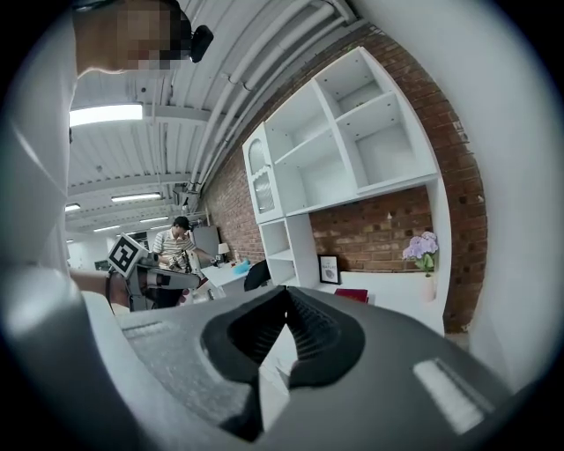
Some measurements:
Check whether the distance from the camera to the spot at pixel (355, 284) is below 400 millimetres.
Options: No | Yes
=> No
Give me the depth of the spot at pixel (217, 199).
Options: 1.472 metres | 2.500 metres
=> 2.500 metres
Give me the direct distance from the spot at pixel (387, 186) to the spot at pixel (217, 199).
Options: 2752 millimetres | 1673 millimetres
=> 2752 millimetres
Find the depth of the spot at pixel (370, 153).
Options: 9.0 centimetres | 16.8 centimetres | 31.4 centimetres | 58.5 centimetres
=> 58.5 centimetres
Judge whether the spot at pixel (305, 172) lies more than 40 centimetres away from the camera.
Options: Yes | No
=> Yes
